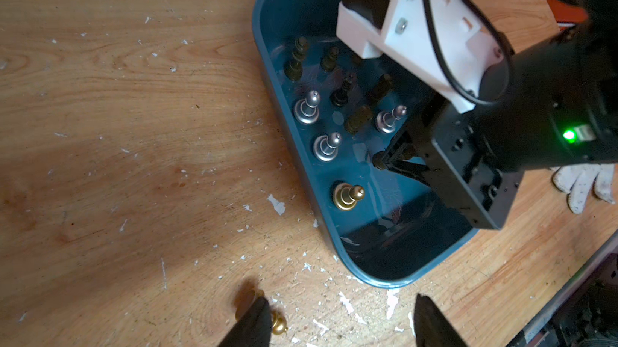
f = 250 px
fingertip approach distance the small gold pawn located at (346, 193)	14 cm
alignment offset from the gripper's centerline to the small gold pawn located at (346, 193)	right by 1 cm / down by 4 cm
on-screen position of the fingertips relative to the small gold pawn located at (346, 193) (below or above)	below
